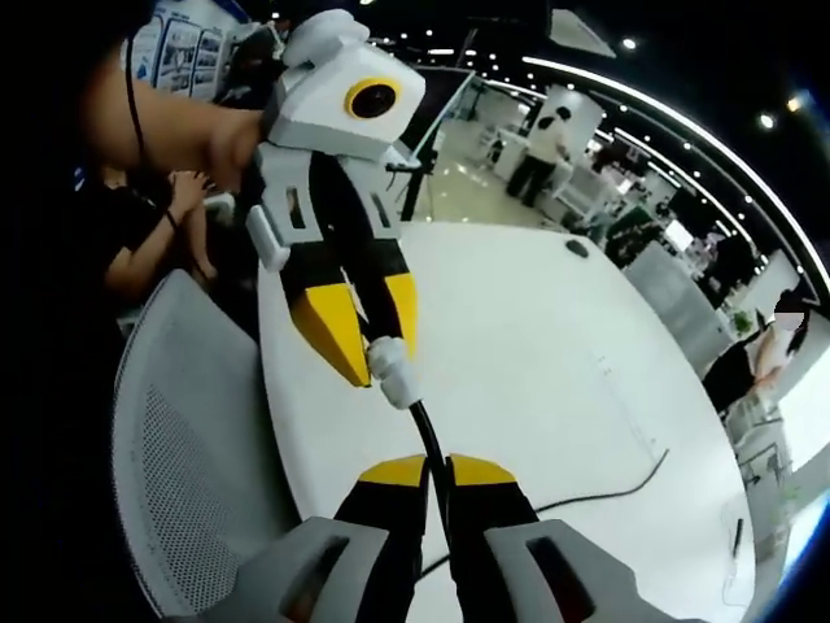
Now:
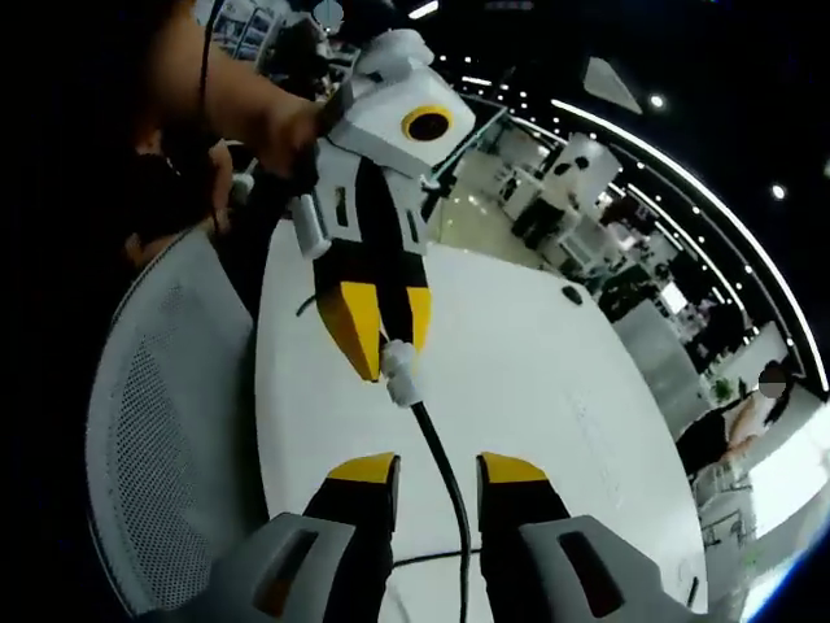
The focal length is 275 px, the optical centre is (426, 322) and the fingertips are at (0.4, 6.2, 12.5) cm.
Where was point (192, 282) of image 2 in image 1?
[186, 320]
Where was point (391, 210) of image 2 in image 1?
[353, 200]
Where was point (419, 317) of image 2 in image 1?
[404, 306]
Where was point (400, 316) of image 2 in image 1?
[382, 310]
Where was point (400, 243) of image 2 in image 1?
[369, 232]
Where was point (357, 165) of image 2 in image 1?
[308, 161]
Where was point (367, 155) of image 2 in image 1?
[316, 147]
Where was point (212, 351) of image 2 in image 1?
[222, 381]
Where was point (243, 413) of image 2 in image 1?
[264, 436]
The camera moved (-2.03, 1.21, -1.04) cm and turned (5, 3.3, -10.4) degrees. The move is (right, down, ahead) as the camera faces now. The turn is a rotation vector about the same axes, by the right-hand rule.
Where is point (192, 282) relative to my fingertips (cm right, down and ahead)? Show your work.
Match in image 1: (186, 320)
Lens distortion: too large to triangulate
Depth ≈ 19.6 cm
Right of the camera ≈ -23.0 cm
Down from the camera ≈ -4.0 cm
Offset = (right, down, depth) − fingertips = (-23.0, -4.0, 19.6) − (0.4, 6.2, 12.5) = (-23.4, -10.2, 7.1) cm
Between the fingers? no
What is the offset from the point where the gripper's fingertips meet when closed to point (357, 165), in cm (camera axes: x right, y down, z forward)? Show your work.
Match in image 1: (308, 161)
Lens distortion: too large to triangulate
Depth ≈ 13.2 cm
Right of the camera ≈ -3.8 cm
Down from the camera ≈ -8.8 cm
Offset = (right, down, depth) − fingertips = (-3.8, -8.8, 13.2) − (0.4, 6.2, 12.5) = (-4.2, -15.0, 0.7) cm
Between the fingers? no
